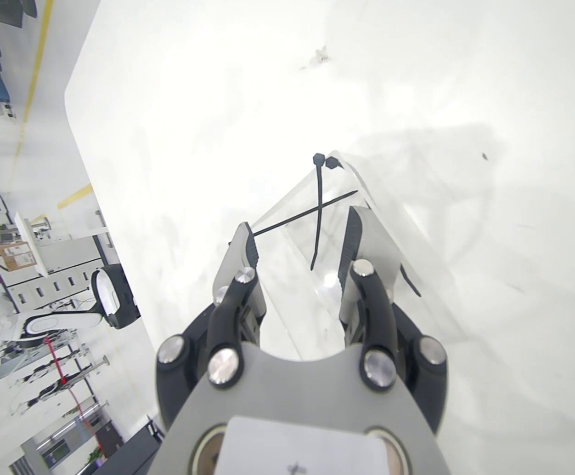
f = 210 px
(1) Tell me which of pixel x=132, y=303 and pixel x=394, y=347 is more distant from the lens.
Solution: pixel x=132, y=303
(2) Pixel x=203, y=252 and pixel x=186, y=119: which one is nearer to the camera?
Solution: pixel x=186, y=119
(3) How far does pixel x=79, y=171 lie from the point of view of this shot (centimetres)?
Solution: 260.7 cm
(4) Which of these two is further from the camera: pixel x=64, y=383, pixel x=447, y=139?
Solution: pixel x=64, y=383
(5) Kindly provide the distance between pixel x=447, y=139 and pixel x=394, y=347. Measure in centimetres.
Solution: 9.9 cm
